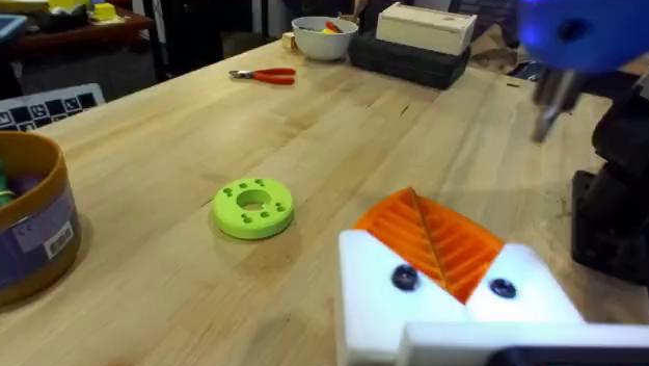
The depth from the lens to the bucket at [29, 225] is 286 millimeters.
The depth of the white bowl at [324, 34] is 810 millimeters.
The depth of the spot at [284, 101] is 688 millimeters.
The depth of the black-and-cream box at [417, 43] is 798 millimeters.
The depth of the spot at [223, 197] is 419 millimeters.
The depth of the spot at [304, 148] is 558 millimeters.
